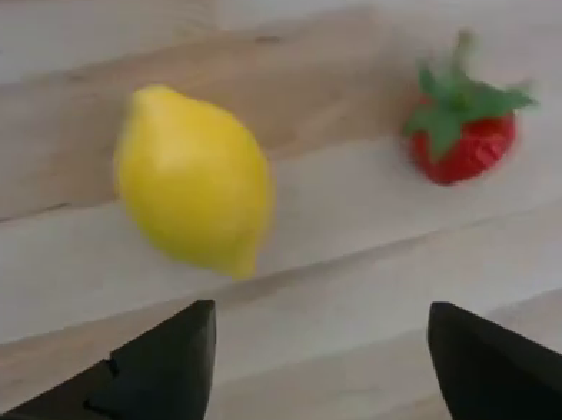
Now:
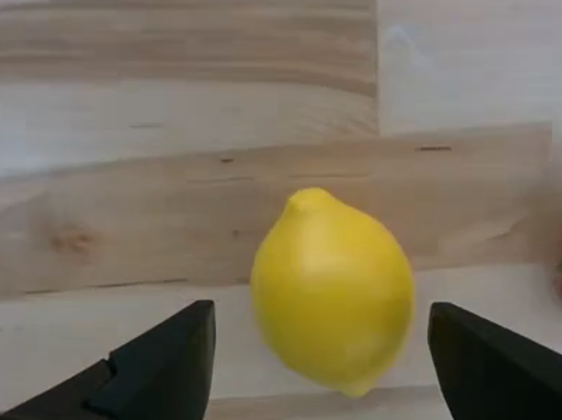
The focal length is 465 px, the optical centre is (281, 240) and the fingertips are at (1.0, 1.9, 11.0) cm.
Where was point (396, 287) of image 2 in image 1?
[251, 168]
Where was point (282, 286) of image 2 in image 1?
[143, 183]
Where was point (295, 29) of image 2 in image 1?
out of view
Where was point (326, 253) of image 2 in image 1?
[178, 145]
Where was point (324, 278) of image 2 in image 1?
[181, 169]
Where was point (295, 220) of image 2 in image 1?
[142, 120]
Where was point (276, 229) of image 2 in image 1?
[127, 132]
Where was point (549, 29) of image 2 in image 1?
out of view
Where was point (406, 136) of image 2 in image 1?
[244, 29]
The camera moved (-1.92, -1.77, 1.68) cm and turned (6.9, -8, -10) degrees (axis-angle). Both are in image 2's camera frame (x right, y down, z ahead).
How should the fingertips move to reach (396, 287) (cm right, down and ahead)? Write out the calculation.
Same point in image 1: (251, 168)
Lens distortion: small
Corrected for the turn = (251, 168) rotated by (-6.9, 8, 10) degrees = (324, 226)
Shift in x = 324 - 396 = -72 px
Pixels from centre = 324 - 281 = 43 px
Depth = (focal length * move right - pixels from centre * move ahead) / shift = (465 * (-1.92) - 43 * 1.68) / (-72) = (-892.8 - 72.24) / (-72) = -965.04 / (-72) = 13.4 cm
Right of the camera = (x - centre x) * depth / focal length = (396 - 281) * 13.4 / 465 = 3.3 cm
Down from the camera = (y - centre y) * depth / focal length = (287 - 240) * 13.4 / 465 = 1.4 cm
From the fingertips = (right, down, depth) - fingertips = (3.3, 1.4, 13.4) - (1.0, 1.9, 11.0) = (2.3, -0.5, 2.4) cm
Between the fingers? no
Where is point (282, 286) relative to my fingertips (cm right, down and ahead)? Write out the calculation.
Same point in image 1: (143, 183)
Lens distortion: small
Corrected for the turn = (143, 183) rotated by (-6.9, 8, 10) degrees = (219, 223)
Shift in x = 219 - 282 = -63 px
Pixels from centre = 219 - 281 = -62 px
Depth = (focal length * move right - pixels from centre * move ahead) / shift = (465 * (-1.92) - (-62) * 1.68) / (-63) = (-892.8 - (-104.16)) / (-63) = -788.64 / (-63) = 12.5 cm
Right of the camera = (x - centre x) * depth / focal length = (282 - 281) * 12.5 / 465 = 0.0 cm
Down from the camera = (y - centre y) * depth / focal length = (286 - 240) * 12.5 / 465 = 1.2 cm
From the fingertips = (right, down, depth) - fingertips = (0.0, 1.2, 12.5) - (1.0, 1.9, 11.0) = (-1.0, -0.7, 1.5) cm
Between the fingers? no
